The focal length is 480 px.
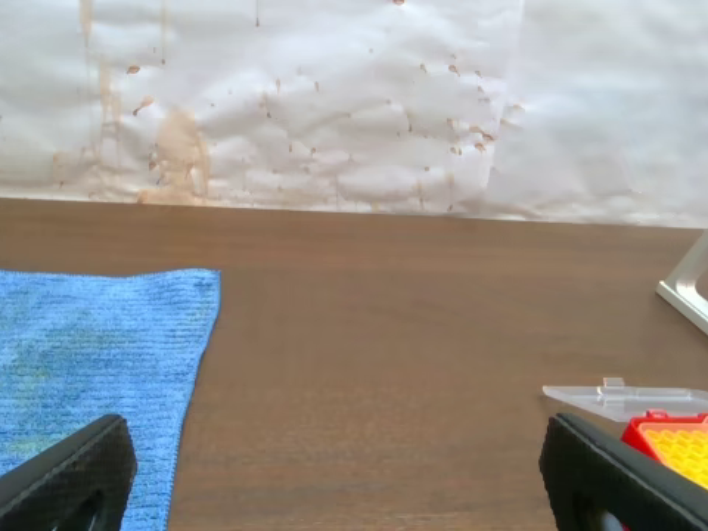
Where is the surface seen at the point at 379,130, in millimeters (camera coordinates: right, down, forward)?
(30, -165, 588)

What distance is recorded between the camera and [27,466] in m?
0.072

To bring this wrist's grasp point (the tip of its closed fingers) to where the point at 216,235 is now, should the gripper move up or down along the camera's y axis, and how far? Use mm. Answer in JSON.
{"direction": "up", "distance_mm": 70}

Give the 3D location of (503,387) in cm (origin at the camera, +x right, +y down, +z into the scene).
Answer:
(11.2, 9.2, 36.7)

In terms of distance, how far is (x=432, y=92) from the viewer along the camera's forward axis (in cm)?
57.4

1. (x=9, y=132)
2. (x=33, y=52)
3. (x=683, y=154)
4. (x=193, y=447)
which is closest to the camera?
(x=193, y=447)

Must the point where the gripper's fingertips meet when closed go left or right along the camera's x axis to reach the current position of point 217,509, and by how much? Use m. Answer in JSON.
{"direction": "left", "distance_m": 0.069}

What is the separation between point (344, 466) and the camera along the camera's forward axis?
288 mm

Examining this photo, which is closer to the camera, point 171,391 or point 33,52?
point 171,391

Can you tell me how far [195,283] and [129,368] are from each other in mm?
109

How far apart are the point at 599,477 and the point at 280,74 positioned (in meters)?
0.546

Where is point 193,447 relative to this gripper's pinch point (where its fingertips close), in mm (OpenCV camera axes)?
(-93, 75, 190)

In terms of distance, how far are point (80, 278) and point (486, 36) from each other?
1.649 ft

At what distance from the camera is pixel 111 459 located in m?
0.089

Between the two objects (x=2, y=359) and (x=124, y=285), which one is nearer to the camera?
(x=2, y=359)

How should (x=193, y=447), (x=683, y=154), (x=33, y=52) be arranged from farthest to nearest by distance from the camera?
1. (x=683, y=154)
2. (x=33, y=52)
3. (x=193, y=447)

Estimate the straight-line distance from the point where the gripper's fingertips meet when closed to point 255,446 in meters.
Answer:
0.218

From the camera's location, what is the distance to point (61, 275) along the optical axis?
0.423 m

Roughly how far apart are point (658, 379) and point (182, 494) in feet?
1.209

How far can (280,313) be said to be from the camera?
41.7 cm

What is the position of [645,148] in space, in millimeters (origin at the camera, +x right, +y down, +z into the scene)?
(378, -153, 643)

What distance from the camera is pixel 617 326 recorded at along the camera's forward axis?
458mm

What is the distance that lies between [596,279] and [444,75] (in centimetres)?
28.8

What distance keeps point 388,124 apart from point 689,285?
1.200 ft

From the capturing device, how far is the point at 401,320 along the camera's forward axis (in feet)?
1.406

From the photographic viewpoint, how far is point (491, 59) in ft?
1.861
